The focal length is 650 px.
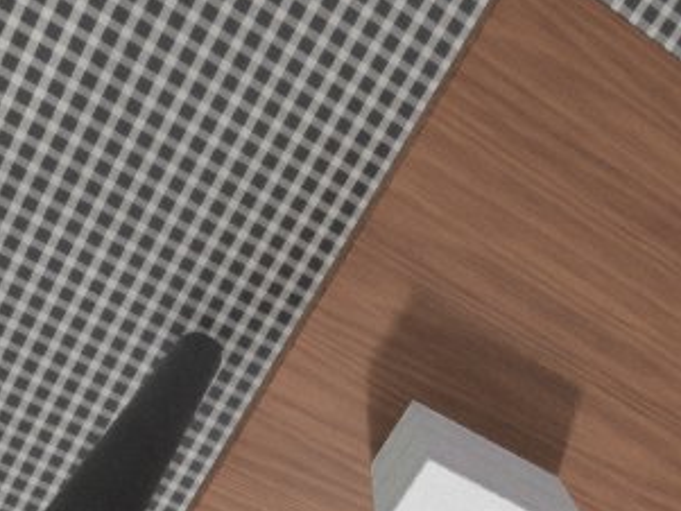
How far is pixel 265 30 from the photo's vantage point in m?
1.088

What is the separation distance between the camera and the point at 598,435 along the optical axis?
1.087 ft

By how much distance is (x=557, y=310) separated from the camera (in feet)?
1.045

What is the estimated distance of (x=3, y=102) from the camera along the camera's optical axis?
1.112m

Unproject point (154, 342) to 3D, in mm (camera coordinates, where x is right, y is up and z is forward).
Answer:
(-331, -159, 1186)

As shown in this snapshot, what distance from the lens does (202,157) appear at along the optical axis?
112.5 centimetres

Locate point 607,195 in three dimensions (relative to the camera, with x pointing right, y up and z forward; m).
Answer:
(0.130, 0.029, 0.308)

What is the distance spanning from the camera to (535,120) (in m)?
0.302

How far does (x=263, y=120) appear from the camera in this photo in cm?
111.4

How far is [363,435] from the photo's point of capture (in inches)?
13.04

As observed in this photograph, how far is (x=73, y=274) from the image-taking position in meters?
1.163
